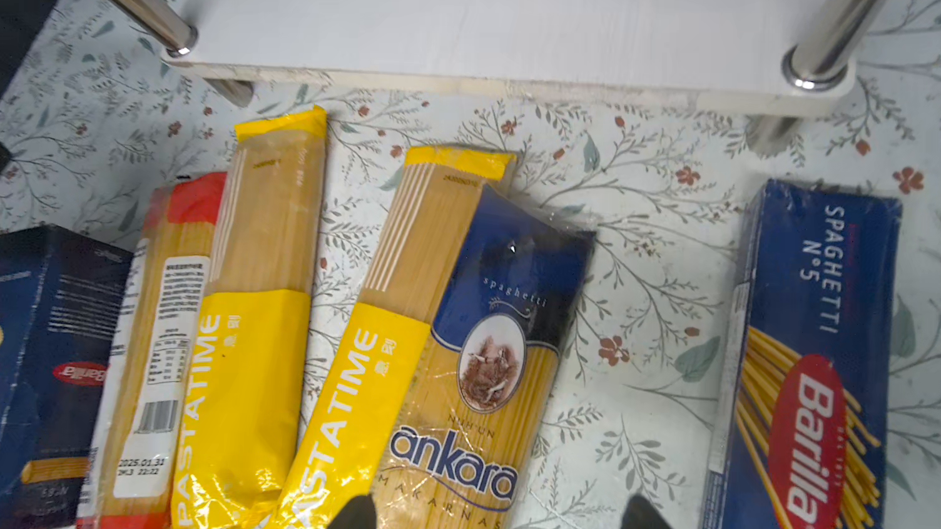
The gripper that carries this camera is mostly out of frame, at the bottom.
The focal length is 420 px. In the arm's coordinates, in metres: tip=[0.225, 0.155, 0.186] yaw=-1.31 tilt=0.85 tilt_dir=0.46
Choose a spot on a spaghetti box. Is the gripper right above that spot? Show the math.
Spaghetti box: at (809, 399)
Where the gripper would land: (557, 472)
Error right in the image ≈ 0.128 m
Error up in the image ≈ 0.033 m
Image right, in the arm's axes = (cos(yaw), sin(yaw)) = (cos(-1.31), sin(-1.31)) = (0.258, -0.966)
Image up, in the arm's axes = (-sin(yaw), cos(yaw)) = (0.966, 0.258)
Move = error right × image right + error up × image up = 0.128 × (0.258, -0.966) + 0.033 × (0.966, 0.258) = (0.065, -0.115) m
Goal = tip + move = (0.225, 0.155) + (0.065, -0.115) = (0.290, 0.040) m
Distance to move = √(0.065² + (-0.115)²) = 0.132 m
Lined up (within 0.02 m)? 0.132 ≥ 0.02, so no
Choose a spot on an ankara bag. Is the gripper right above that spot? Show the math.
Ankara bag: at (471, 381)
Where the gripper would land: (557, 472)
Error right in the image ≈ -0.045 m
Error up in the image ≈ 0.048 m
Image right, in the arm's axes = (cos(yaw), sin(yaw)) = (cos(-1.31), sin(-1.31)) = (0.258, -0.966)
Image up, in the arm's axes = (-sin(yaw), cos(yaw)) = (0.966, 0.258)
Move = error right × image right + error up × image up = -0.045 × (0.258, -0.966) + 0.048 × (0.966, 0.258) = (0.035, 0.056) m
Goal = tip + move = (0.225, 0.155) + (0.035, 0.056) = (0.260, 0.211) m
Distance to move = √(0.035² + 0.056²) = 0.066 m
Lined up (within 0.02 m)? 0.066 ≥ 0.02, so no
